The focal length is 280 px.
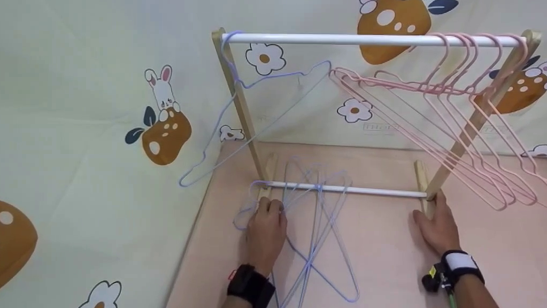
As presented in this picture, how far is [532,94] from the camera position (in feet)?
1.757

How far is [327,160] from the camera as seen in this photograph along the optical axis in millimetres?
804

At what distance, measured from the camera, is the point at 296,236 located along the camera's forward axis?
68.3 centimetres

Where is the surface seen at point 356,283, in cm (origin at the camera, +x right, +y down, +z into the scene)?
(18.3, 28.5, 60.2)

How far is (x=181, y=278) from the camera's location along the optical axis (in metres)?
0.664

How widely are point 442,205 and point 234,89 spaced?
53.3 centimetres

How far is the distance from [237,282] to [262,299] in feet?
0.191

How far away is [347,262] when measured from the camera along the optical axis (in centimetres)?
62.9

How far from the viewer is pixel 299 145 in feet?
2.754

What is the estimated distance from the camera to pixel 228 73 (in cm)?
46.1

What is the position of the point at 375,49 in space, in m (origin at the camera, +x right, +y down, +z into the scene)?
(0.193, -0.197, 0.509)

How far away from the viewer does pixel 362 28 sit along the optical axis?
499 millimetres

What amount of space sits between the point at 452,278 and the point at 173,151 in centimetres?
61.3

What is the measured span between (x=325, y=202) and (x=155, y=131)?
0.433 m

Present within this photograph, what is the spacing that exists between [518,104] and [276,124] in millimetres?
570

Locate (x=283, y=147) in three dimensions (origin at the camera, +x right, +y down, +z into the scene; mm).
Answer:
(32, -20, 842)

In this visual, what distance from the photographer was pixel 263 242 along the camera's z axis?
0.551 m
